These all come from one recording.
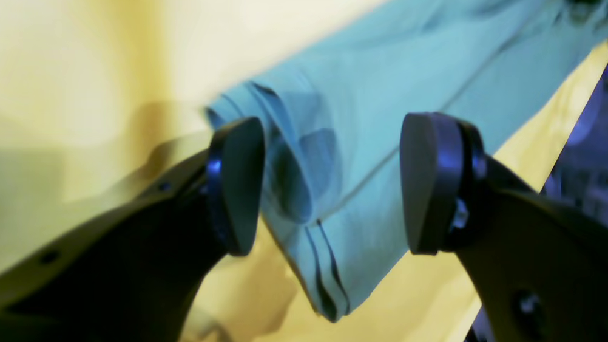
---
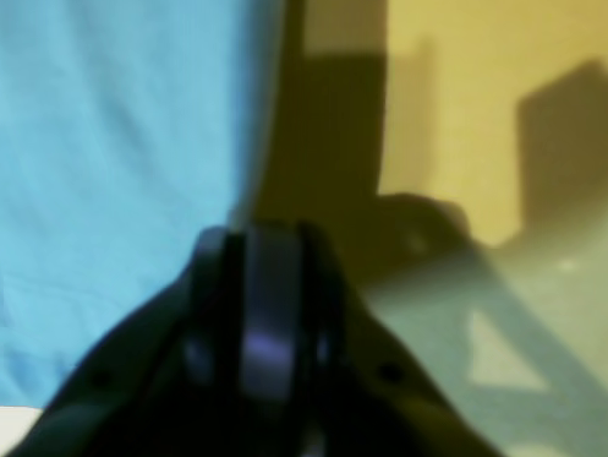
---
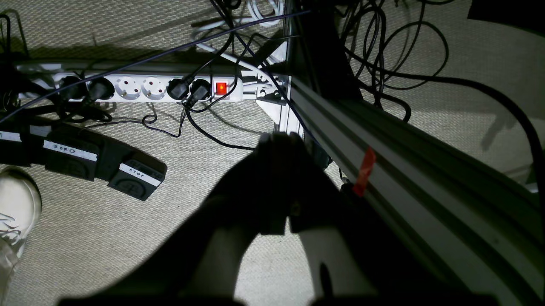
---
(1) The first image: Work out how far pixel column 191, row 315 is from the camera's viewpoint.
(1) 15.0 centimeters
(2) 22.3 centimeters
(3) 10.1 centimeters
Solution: 1
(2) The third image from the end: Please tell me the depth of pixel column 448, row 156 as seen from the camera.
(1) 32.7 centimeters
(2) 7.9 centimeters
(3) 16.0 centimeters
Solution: 2
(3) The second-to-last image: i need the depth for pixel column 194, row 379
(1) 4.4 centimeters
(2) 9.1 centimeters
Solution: 2
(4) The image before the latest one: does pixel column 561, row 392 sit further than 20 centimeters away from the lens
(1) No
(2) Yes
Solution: 1
